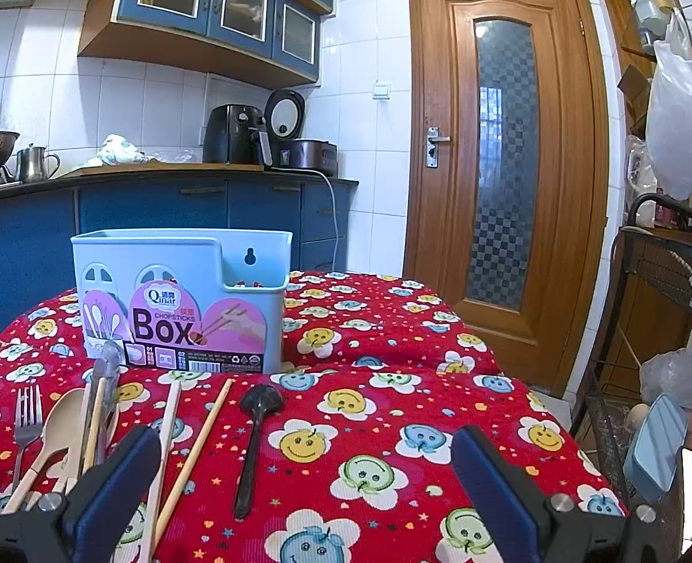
How far apart are the point at (153, 144) and the point at (266, 463) in real space, point to point (centimetres)? Round it. Leave out the unit.
144
Can you tell how far the point at (196, 333) is from the camera (centimetres)? Round it. Leave out the unit.
25
Is the point at (266, 463) nearer to the camera than the point at (239, 134), or the other way round?
point at (266, 463)
Which is farther from the spot the photo was taken from, the point at (281, 191) or the point at (487, 359)?
point at (281, 191)
Tell me the distance from the viewpoint to the point at (153, 144). Report lengths in centimetres. Round it. Leave out the unit.
121
